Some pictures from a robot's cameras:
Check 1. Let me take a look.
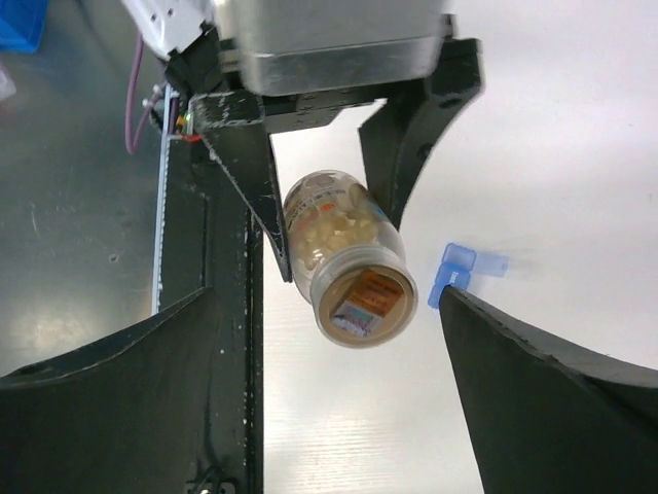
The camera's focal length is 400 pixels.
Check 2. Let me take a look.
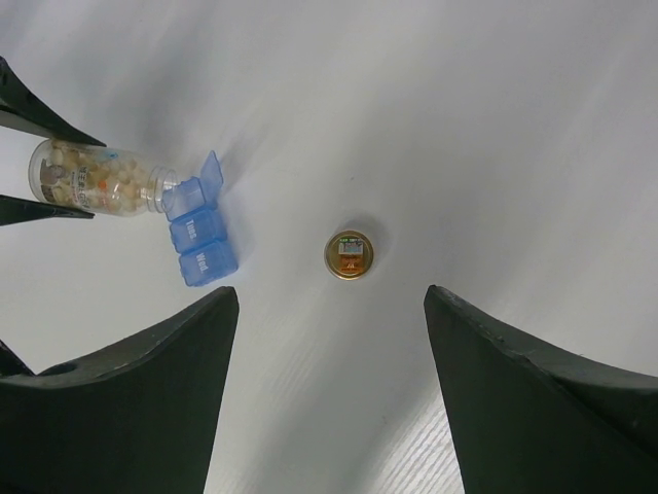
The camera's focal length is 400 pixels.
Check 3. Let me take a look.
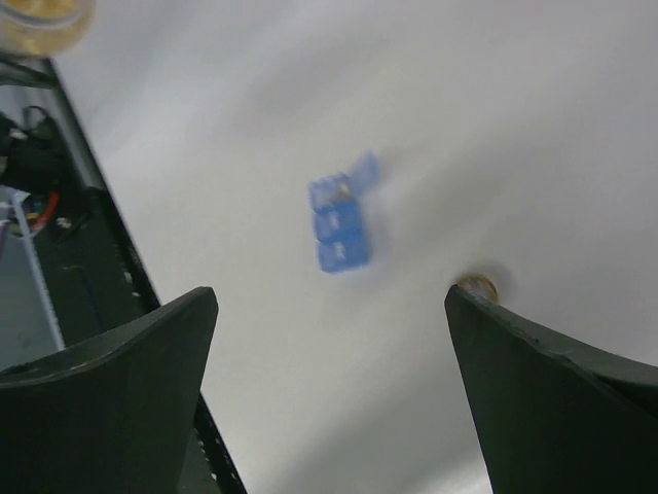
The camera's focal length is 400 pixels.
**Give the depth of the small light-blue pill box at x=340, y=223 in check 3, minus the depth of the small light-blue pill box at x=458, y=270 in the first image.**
-15.0 centimeters.

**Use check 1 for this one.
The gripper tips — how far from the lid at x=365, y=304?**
Approx. 1.4 centimeters.

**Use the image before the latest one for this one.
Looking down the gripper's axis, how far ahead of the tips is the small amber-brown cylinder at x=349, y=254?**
Approx. 10.6 centimeters.

